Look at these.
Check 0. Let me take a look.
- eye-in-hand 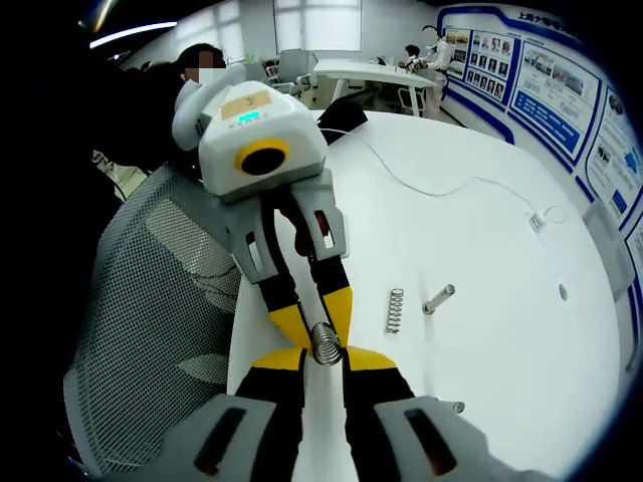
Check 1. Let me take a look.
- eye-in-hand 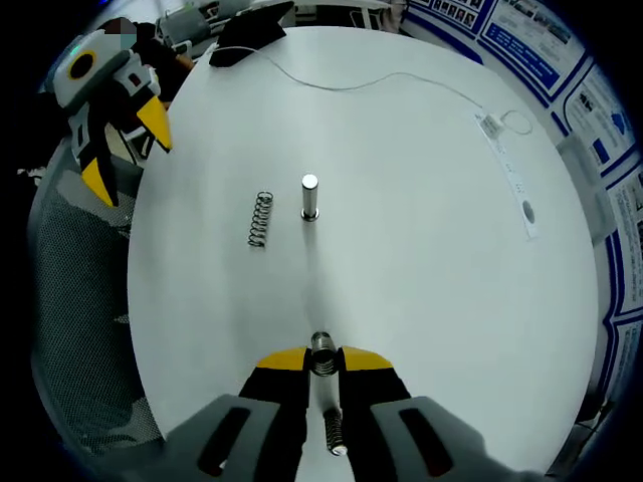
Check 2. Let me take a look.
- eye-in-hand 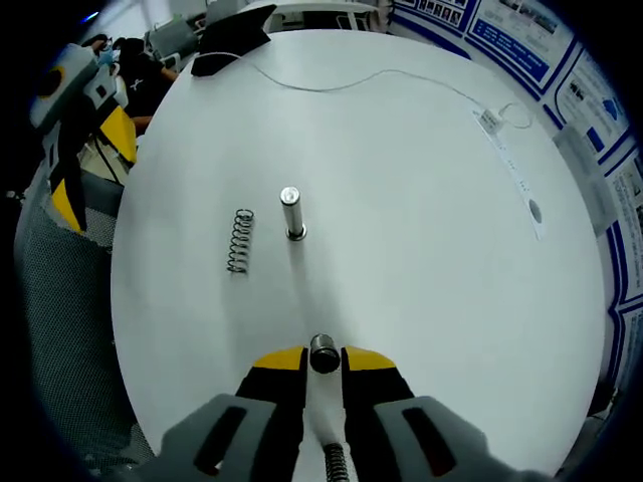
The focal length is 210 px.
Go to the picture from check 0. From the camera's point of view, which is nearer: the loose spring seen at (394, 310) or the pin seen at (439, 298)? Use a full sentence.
Of the loose spring seen at (394, 310) and the pin seen at (439, 298), the lower depth value goes to the pin.

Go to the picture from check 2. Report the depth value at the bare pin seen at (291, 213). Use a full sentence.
Relative to the camera, the bare pin seen at (291, 213) sits at a depth of 0.131 m.

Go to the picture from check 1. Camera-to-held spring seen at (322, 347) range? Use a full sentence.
In camera coordinates, the held spring seen at (322, 347) has a depth of 0.118 m.

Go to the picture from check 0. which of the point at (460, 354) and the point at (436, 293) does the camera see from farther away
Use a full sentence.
As for the point at (460, 354) and the point at (436, 293), the farther away is the point at (436, 293).

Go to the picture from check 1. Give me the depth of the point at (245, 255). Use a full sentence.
Measured from the camera, the point at (245, 255) is 0.187 m away.

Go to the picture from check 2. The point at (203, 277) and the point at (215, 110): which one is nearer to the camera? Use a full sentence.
Between the point at (203, 277) and the point at (215, 110), the lens is nearest to the point at (203, 277).

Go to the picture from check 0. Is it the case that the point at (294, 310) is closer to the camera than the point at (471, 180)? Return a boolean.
true

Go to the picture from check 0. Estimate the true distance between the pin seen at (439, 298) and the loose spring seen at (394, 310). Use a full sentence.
In the real scene, the pin seen at (439, 298) and the loose spring seen at (394, 310) are separated by 0.056 m, point to point.

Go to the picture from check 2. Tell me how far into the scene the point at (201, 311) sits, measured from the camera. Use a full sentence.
The estimated depth of the point at (201, 311) from the camera is 0.150 m.

